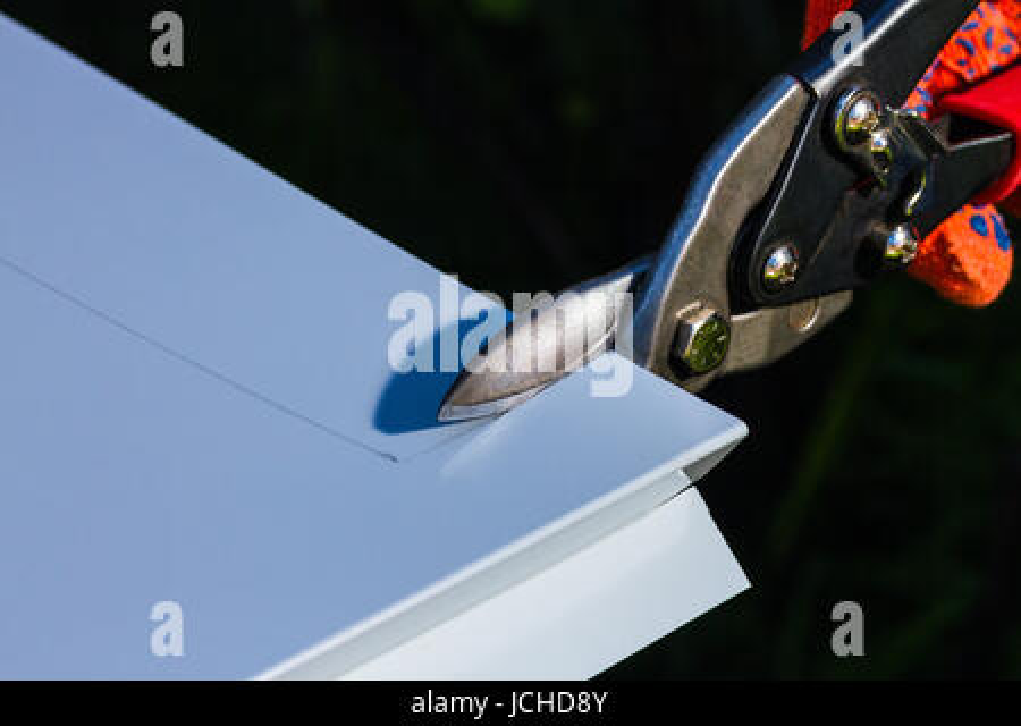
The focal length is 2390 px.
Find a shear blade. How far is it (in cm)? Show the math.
Location: (543, 348)
Edges: (439, 418), (647, 266)
Apparent size = √((647 - 439)² + (418 - 266)²) = 258 px
Physical size ≈ 4.3 cm
Depth = focal length · physical size / apparent size = 2390 · 4.3 / 258 = 39.8 cm
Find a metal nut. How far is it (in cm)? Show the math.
Location: (702, 341)
Edges: (693, 373), (711, 309)
Apparent size = √((711 - 693)² + (373 - 309)²) = 66 px
Physical size ≈ 1.2 cm
Depth = focal length · physical size / apparent size = 2390 · 1.2 / 66 = 43.5 cm
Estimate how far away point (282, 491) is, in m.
0.370
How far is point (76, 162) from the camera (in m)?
0.451
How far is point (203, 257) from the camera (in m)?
0.427
